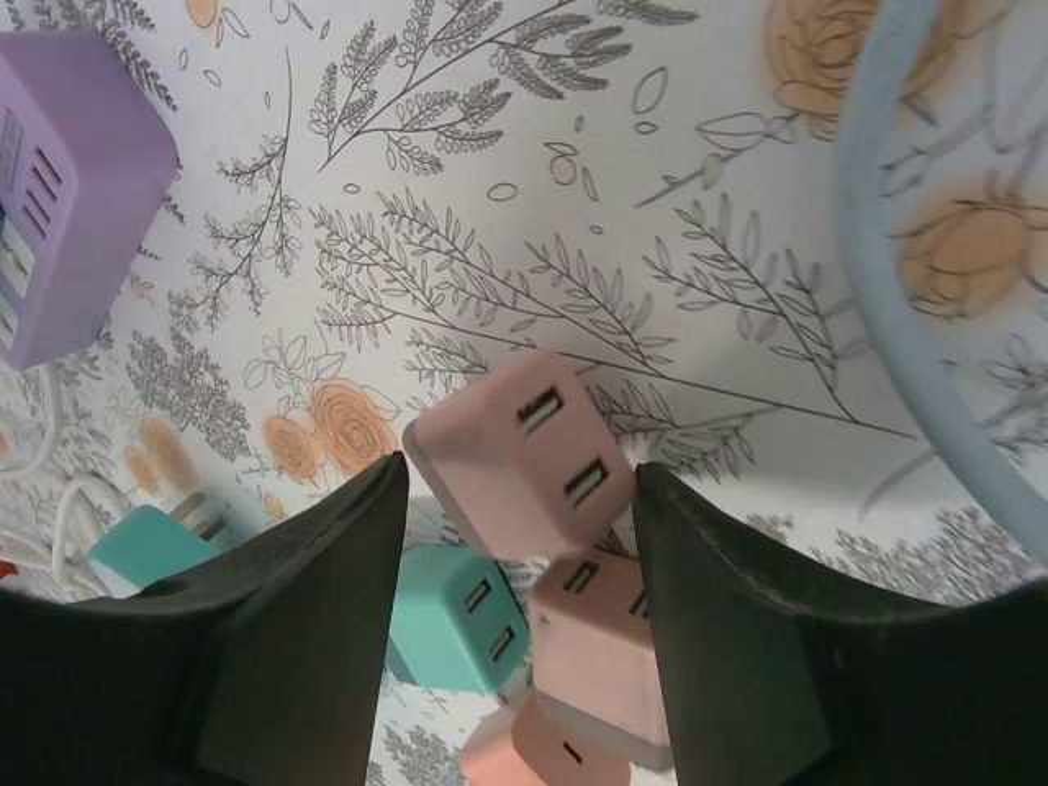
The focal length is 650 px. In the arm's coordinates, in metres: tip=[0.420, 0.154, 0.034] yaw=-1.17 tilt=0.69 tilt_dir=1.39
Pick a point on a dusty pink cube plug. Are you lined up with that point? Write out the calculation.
Dusty pink cube plug: at (516, 434)
Where the gripper would land if it went straight down: (519, 473)
Error right in the picture: about 0.007 m
Error up in the picture: about 0.019 m
Picture right, in the arm's axes = (cos(yaw), sin(yaw)) = (cos(-1.17), sin(-1.17)) = (0.390, -0.921)
Picture up, in the arm's axes = (-sin(yaw), cos(yaw)) = (0.921, 0.390)
Move = error right * picture right + error up * picture up = 0.007 * (0.390, -0.921) + 0.019 * (0.921, 0.390) = (0.020, 0.001) m
New position = tip + move = (0.420, 0.154) + (0.020, 0.001) = (0.440, 0.155) m
Length of the move = sqrt(0.020^2 + 0.001^2) = 0.02002 m
Lined up (within 0.02 m)? 0.02002 >= 0.02, so no
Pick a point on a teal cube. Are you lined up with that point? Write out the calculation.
Teal cube: at (456, 631)
Where the gripper would land if it went straight down: (519, 473)
Error right in the picture: about -0.019 m
Error up in the picture: about -0.062 m
Picture right, in the arm's axes = (cos(yaw), sin(yaw)) = (cos(-1.17), sin(-1.17)) = (0.390, -0.921)
Picture up, in the arm's axes = (-sin(yaw), cos(yaw)) = (0.921, 0.390)
Move = error right * picture right + error up * picture up = -0.019 * (0.390, -0.921) + (-0.062) * (0.921, 0.390) = (-0.065, -0.007) m
New position = tip + move = (0.420, 0.154) + (-0.065, -0.007) = (0.355, 0.147) m
Length of the move = sqrt((-0.065)^2 + (-0.007)^2) = 0.065 m
Lined up (within 0.02 m)? 0.065 >= 0.02, so no
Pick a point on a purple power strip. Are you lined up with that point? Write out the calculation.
Purple power strip: at (66, 197)
Where the gripper would land if it went straight down: (519, 473)
Error right in the picture: about -0.151 m
Error up in the picture: about 0.047 m
Picture right, in the arm's axes = (cos(yaw), sin(yaw)) = (cos(-1.17), sin(-1.17)) = (0.390, -0.921)
Picture up, in the arm's axes = (-sin(yaw), cos(yaw)) = (0.921, 0.390)
Move = error right * picture right + error up * picture up = -0.151 * (0.390, -0.921) + 0.047 * (0.921, 0.390) = (-0.016, 0.157) m
New position = tip + move = (0.420, 0.154) + (-0.016, 0.157) = (0.404, 0.311) m
Length of the move = sqrt((-0.016)^2 + 0.157^2) = 0.158 m
Lined up (within 0.02 m)? 0.158 >= 0.02, so no
